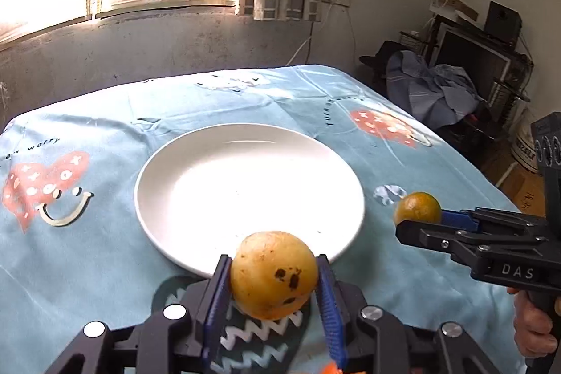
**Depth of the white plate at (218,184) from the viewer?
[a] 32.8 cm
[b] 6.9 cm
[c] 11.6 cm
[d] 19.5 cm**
a

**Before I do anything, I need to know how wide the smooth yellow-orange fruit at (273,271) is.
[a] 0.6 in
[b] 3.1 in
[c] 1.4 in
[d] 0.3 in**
c

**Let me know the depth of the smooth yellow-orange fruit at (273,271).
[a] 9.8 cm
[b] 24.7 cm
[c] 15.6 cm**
a

